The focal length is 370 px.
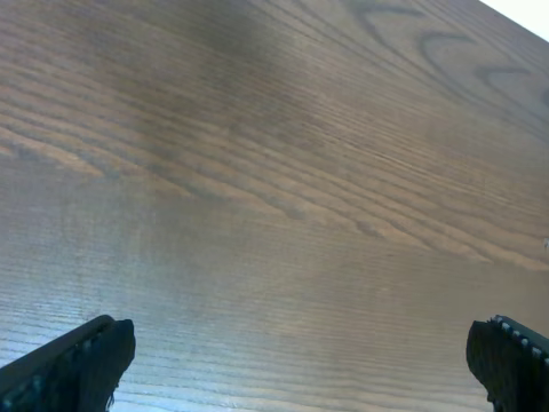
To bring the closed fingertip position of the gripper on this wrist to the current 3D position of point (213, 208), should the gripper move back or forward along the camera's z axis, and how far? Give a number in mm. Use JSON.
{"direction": "forward", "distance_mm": 246}

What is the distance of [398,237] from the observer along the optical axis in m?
0.405

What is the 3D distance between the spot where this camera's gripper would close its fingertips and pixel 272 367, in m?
0.277

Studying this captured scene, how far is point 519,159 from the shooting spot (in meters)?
0.484

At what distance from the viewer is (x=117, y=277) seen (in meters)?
0.311

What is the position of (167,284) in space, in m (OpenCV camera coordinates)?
(-0.090, 0.067, 0.323)

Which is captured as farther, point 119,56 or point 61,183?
point 119,56

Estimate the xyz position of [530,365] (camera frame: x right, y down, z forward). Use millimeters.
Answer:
(53, 33, 73)

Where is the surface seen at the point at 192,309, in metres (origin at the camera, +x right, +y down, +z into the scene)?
(-0.070, 0.090, 0.328)

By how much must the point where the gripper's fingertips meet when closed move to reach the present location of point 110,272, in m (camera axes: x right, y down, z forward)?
(-0.138, 0.020, 0.215)

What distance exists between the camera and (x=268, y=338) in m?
0.347

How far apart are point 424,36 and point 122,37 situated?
1.124ft

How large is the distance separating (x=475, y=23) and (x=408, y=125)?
0.642 feet

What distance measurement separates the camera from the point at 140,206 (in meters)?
0.321

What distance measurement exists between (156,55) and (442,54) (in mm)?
341

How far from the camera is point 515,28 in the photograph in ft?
1.653

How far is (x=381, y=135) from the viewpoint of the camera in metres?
0.409

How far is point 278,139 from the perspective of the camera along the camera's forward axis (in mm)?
368

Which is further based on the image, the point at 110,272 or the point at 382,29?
the point at 382,29

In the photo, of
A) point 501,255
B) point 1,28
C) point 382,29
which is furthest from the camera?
point 501,255

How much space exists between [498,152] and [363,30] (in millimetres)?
242

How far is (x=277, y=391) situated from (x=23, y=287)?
0.227 metres

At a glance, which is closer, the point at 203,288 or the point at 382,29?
the point at 203,288

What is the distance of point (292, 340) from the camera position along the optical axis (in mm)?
354

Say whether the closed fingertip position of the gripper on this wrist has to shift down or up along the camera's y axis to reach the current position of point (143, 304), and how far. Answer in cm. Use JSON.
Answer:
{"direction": "down", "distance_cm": 4.8}

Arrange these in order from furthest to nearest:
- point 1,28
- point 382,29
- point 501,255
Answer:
point 501,255
point 382,29
point 1,28

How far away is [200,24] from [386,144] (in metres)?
0.226
